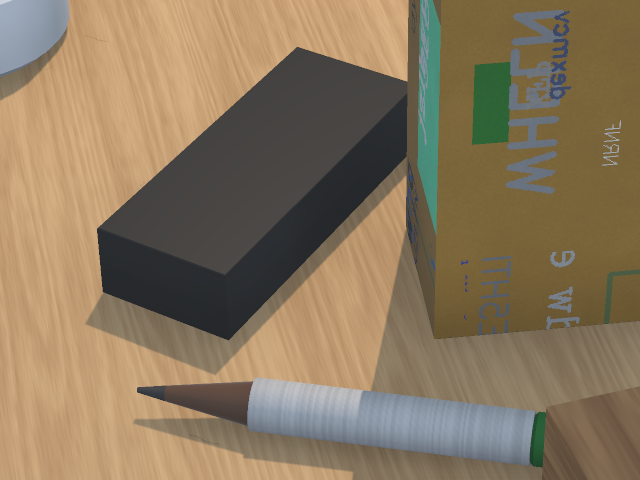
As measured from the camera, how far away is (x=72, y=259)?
71.3 cm

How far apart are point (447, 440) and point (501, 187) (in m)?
0.074

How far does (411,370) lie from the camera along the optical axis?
0.669 metres

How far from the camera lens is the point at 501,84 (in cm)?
62.6

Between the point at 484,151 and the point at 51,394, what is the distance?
0.144 m

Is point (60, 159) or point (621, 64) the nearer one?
point (621, 64)

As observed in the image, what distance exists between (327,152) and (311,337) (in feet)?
0.213

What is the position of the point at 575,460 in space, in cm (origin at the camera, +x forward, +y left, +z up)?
(56.9, -6.3, -5.5)

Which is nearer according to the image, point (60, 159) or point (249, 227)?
point (249, 227)

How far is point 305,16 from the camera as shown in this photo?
82.3cm

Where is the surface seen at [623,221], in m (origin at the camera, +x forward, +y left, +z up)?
(0.660, -0.088, 0.005)

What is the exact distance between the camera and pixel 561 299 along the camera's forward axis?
26.58 inches

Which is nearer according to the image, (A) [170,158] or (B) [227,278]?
(B) [227,278]

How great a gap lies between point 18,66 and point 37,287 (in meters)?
0.118

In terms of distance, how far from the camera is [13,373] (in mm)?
670

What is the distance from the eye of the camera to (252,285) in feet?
2.240

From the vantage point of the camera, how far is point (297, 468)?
63.7 centimetres
